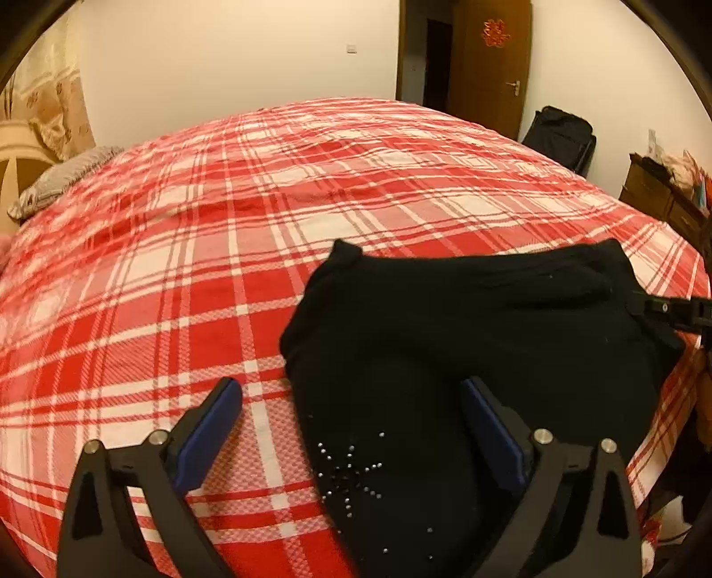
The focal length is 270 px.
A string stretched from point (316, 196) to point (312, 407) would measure 234 millimeters.
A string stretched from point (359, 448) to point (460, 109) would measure 3211 millimeters.
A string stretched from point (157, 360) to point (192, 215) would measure 183 millimeters.
